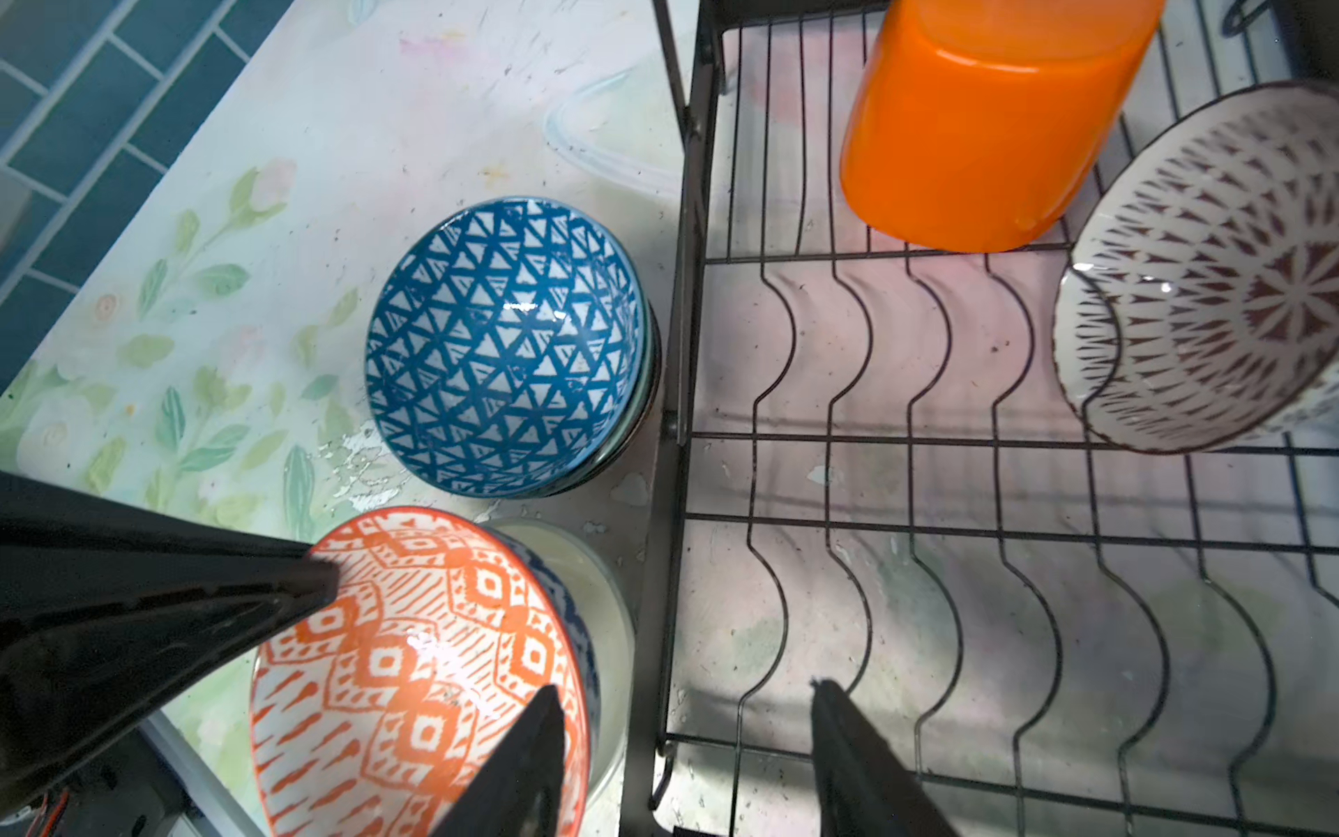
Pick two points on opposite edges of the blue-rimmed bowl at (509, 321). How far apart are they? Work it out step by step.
Real size ≈ 11.8 cm
Edges: (442, 488), (567, 206)
Size in pixels = √((567 - 442)² + (488 - 206)²) = 308 px
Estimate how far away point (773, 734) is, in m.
0.216
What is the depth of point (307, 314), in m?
0.329
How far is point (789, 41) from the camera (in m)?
0.301
